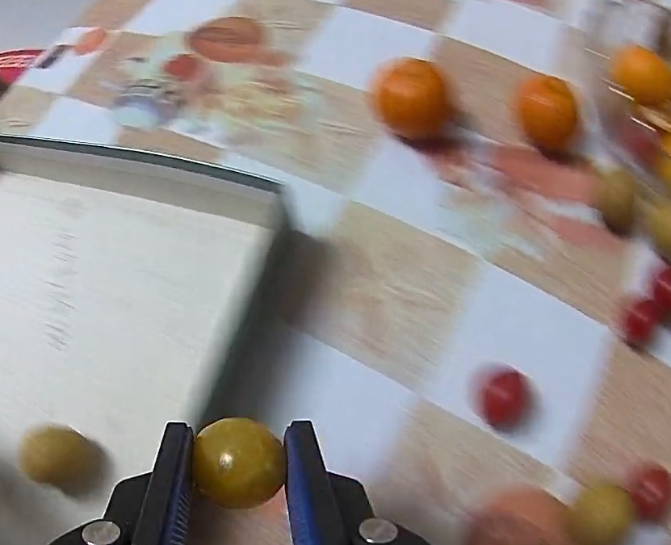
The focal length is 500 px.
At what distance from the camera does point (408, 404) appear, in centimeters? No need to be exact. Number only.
18
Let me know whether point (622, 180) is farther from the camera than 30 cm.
Nope.
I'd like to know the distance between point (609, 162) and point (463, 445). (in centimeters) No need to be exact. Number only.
16
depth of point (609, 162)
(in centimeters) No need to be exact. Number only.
22
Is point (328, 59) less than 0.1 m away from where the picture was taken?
Nope.
